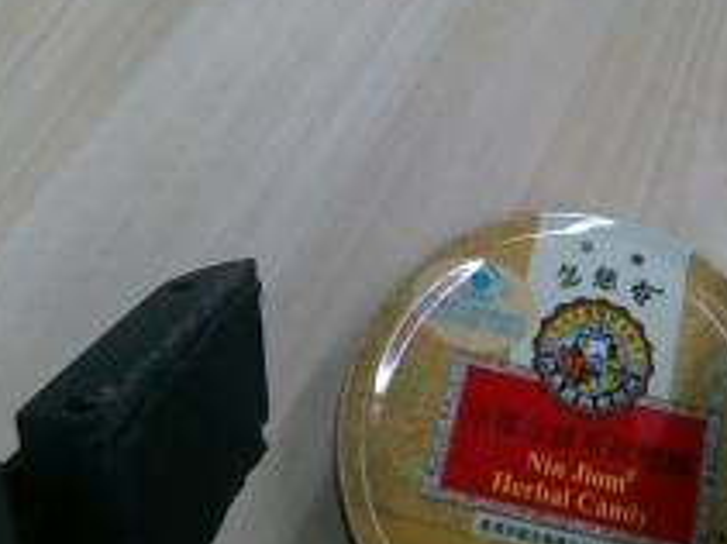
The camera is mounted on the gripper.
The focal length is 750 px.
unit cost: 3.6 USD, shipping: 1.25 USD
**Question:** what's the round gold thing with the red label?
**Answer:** It's a tin of Nin Jiom Herbal Candy.

**Question:** Is point (260,70) nearer than 10 in to the camera or not?
**Answer:** yes

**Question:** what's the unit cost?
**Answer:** The unit cost is 3.6 USD.

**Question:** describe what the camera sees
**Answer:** A round gold tin of Nin Jiom Herbal Candy sits on a pale wood-grain surface, with a dark gripper finger at the lower left.

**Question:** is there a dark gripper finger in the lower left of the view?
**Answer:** Yes, there is.

